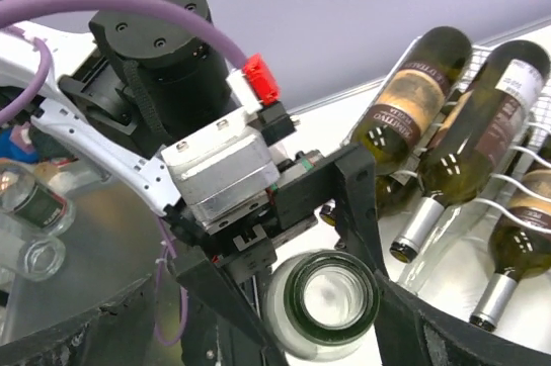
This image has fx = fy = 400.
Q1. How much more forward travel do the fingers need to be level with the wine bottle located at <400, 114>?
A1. Approx. 31.4 cm.

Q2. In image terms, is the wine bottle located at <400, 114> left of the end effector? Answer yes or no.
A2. No.

